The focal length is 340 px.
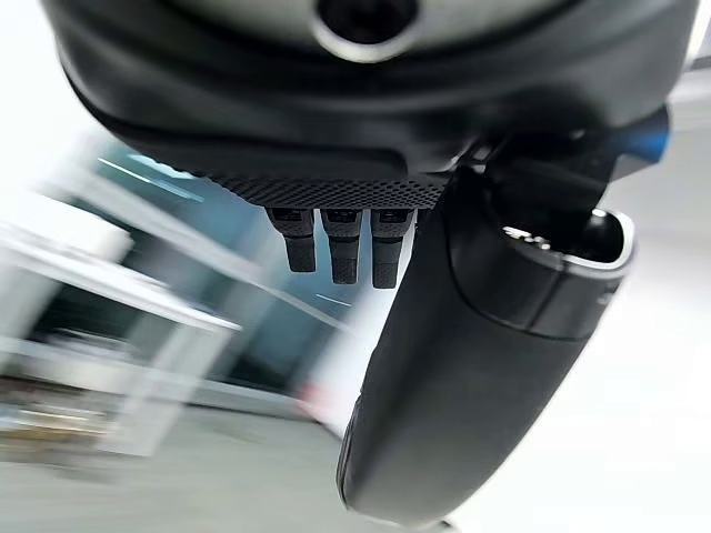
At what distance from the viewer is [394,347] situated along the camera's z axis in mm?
81

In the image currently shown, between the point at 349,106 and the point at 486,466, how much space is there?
0.085 metres

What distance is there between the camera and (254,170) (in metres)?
0.065

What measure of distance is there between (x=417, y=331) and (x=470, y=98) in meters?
0.047

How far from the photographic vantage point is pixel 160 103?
5.0 cm

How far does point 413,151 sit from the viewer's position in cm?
5.7

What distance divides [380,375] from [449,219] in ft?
0.143

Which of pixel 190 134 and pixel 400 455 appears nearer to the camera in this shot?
pixel 190 134

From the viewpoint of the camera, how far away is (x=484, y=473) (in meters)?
0.085

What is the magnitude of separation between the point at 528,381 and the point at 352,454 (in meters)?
0.059

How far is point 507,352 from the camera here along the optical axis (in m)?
0.066

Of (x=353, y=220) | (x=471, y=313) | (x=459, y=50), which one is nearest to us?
(x=459, y=50)

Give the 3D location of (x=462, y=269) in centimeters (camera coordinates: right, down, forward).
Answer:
(1.7, -0.2, 6.4)

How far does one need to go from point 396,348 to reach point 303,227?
7.4 cm

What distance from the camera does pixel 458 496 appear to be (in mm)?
92

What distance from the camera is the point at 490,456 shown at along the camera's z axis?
0.081 meters

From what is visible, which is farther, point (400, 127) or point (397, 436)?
point (397, 436)

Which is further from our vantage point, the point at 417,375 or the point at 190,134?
the point at 417,375

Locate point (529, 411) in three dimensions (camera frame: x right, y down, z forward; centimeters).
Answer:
(3.3, 2.8, 7.2)

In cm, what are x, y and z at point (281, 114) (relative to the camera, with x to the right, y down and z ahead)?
(-1.4, -2.5, 5.1)

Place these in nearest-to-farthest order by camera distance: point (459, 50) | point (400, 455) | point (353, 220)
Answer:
point (459, 50)
point (400, 455)
point (353, 220)

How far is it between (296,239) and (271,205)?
45 millimetres

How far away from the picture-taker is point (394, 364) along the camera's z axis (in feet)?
0.267
